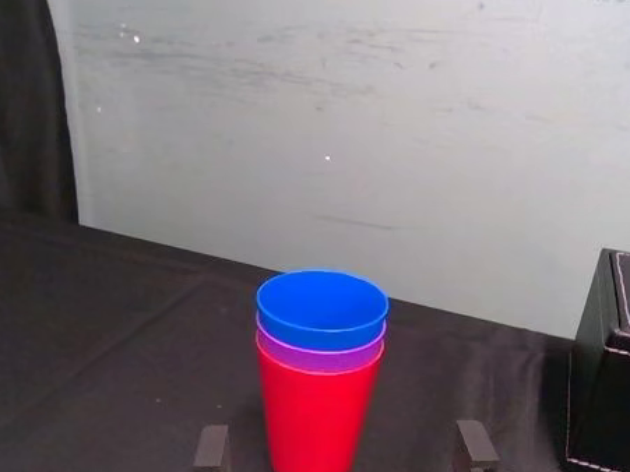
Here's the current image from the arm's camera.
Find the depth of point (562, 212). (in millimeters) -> 692 millimeters
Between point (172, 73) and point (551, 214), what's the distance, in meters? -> 0.569 meters
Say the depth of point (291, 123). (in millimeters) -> 790 millimeters
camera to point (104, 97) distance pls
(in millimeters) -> 891 millimeters
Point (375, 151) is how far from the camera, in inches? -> 29.8 inches
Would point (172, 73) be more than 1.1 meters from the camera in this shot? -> Nope
